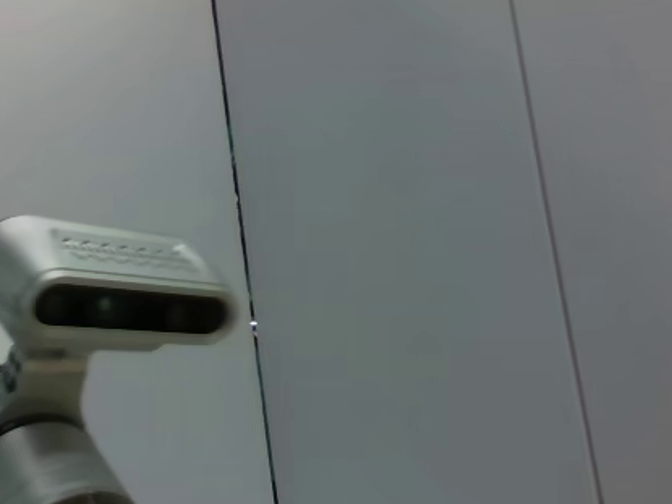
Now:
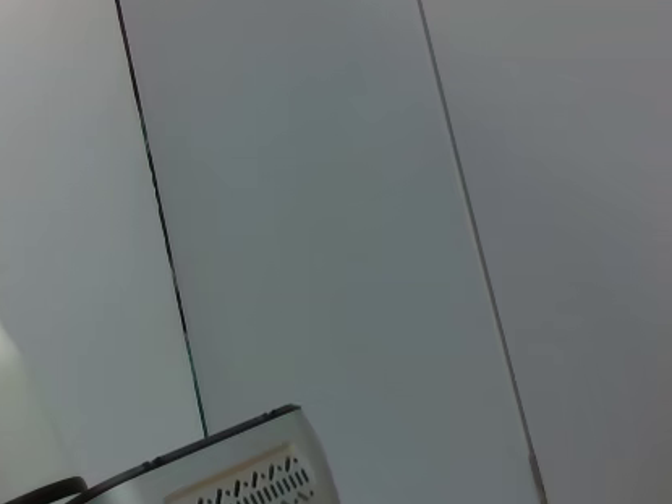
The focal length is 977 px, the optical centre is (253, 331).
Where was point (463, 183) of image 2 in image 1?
[549, 230]
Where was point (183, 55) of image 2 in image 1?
[274, 82]
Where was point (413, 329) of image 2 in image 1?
[487, 373]
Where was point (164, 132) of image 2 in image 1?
[249, 155]
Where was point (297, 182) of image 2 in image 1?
[378, 215]
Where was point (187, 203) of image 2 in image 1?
[267, 227]
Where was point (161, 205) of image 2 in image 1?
[241, 226]
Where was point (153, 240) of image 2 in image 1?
[230, 261]
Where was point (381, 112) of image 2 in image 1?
[469, 152]
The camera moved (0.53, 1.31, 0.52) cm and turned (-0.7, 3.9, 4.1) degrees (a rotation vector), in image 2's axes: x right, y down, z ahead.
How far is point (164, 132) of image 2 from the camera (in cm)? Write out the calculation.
Match in image 1: (249, 155)
Lens distortion: small
Without the rotation = (249, 155) rotated by (0.7, -3.9, -4.1) degrees = (169, 145)
Parallax in y = 145 - 132 = 13 px
Pixels from centre = 145 - 331 = -186 px
Depth = (focal length * move down - pixels from centre * move ahead) / parallax = (977 * 1.31 - (-186) * 0.52) / 13 = (1279.87 - (-96.72)) / 13 = 1376.59 / 13 = 105.9 cm
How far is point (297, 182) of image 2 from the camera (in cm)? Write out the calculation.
Match in image 1: (378, 215)
Lens distortion: small
Without the rotation = (378, 215) rotated by (0.7, -3.9, -4.1) degrees = (302, 197)
Parallax in y = 197 - 182 = 15 px
Pixels from centre = 197 - 331 = -134 px
Depth = (focal length * move down - pixels from centre * move ahead) / parallax = (977 * 1.31 - (-134) * 0.52) / 15 = (1279.87 - (-69.68)) / 15 = 1349.55 / 15 = 90.0 cm
